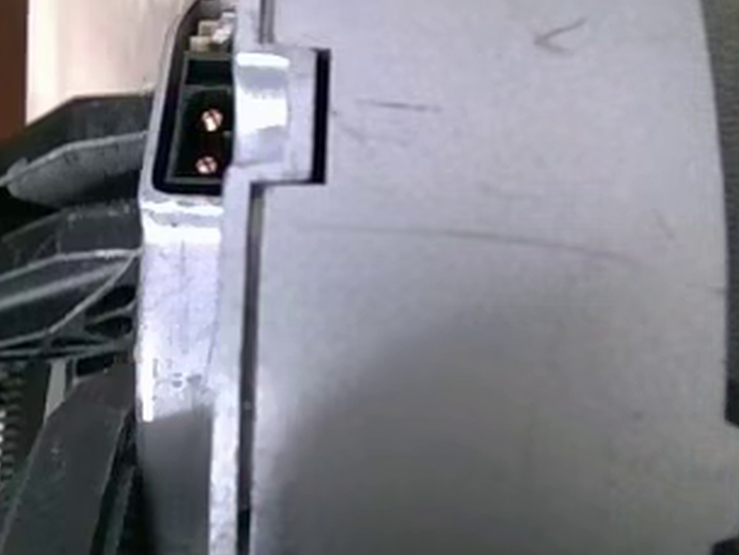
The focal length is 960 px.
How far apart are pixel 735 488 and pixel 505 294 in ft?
0.066

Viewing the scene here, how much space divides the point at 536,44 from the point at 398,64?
0.010m

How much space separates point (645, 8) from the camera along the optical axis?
0.240 feet

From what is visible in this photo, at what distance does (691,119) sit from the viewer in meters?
0.069

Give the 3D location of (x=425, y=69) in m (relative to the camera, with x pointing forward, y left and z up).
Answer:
(0.068, -0.004, 0.015)

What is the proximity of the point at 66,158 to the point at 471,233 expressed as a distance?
0.095m

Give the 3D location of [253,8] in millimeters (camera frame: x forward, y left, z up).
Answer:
(70, 9, 20)

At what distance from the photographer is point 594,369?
0.064 meters

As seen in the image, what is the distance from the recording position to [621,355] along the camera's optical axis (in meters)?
0.064

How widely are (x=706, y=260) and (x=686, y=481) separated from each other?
0.048ft

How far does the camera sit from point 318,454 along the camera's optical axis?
0.200 feet

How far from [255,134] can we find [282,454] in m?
0.022

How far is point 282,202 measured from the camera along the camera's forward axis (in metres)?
0.063

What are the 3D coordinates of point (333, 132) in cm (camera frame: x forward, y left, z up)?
(6.5, 0.3, 1.0)

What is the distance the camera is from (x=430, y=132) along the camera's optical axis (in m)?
0.066

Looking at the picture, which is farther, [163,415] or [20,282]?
[20,282]

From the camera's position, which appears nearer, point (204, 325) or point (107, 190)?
point (204, 325)

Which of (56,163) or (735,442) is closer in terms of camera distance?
(735,442)

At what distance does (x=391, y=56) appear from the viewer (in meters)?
0.068

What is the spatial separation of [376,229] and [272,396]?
0.013 m

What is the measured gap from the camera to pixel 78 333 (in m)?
0.148
